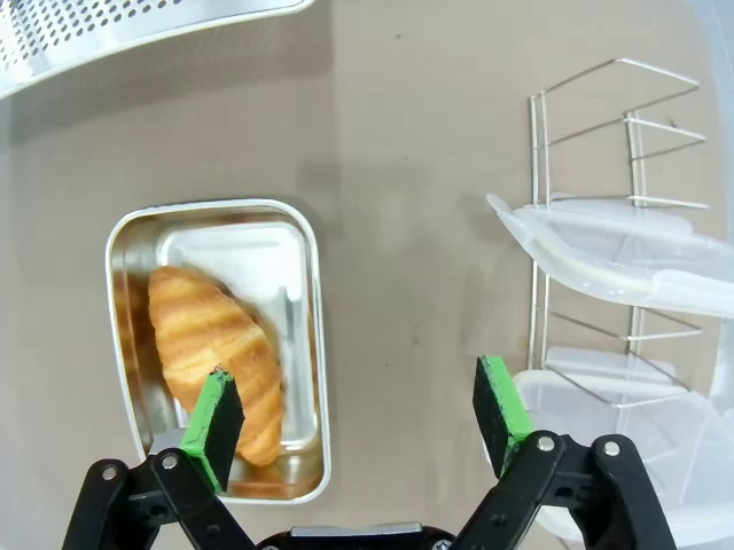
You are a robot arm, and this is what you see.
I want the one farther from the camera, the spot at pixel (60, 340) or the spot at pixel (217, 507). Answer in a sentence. That's the spot at pixel (60, 340).
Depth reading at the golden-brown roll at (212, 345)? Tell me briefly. Roughly 9.4 in.
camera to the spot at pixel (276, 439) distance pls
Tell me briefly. Approximately 10.5 in.
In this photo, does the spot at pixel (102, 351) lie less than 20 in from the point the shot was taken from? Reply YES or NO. YES
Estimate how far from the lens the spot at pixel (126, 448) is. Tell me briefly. About 11.0 in from the camera.
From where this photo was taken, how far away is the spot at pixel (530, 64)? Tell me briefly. Depth: 10.5 in.
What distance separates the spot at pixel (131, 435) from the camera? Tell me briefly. 10.9 in from the camera.
